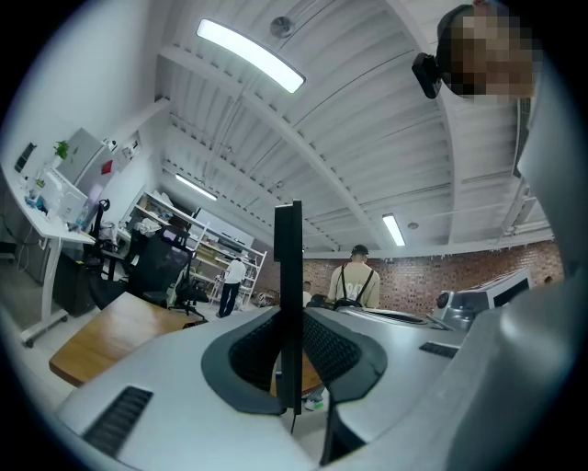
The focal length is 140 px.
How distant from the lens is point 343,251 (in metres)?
4.39

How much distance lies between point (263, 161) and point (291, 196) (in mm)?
980

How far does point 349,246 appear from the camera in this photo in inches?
169.66

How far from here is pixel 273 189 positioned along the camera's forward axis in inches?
115.37

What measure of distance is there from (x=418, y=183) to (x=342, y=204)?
144.1cm

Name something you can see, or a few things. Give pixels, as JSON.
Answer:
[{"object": "handset", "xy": [288, 276]}]

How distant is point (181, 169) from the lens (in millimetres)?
3074

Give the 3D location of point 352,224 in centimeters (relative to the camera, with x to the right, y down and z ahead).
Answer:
(144.0, -18.8, 326.7)

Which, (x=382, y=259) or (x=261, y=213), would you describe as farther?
(x=261, y=213)

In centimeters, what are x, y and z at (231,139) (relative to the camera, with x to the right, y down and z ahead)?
(-105.1, -158.4, 198.5)

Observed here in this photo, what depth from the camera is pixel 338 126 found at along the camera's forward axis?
1439 mm

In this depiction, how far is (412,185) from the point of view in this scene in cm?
175.8

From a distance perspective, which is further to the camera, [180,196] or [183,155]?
[180,196]

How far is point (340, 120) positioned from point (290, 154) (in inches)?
35.46

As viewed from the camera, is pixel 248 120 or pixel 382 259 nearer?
pixel 248 120

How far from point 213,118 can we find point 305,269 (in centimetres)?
489.6

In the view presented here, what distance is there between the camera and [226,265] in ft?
11.77

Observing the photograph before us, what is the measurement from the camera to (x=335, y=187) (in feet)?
6.91
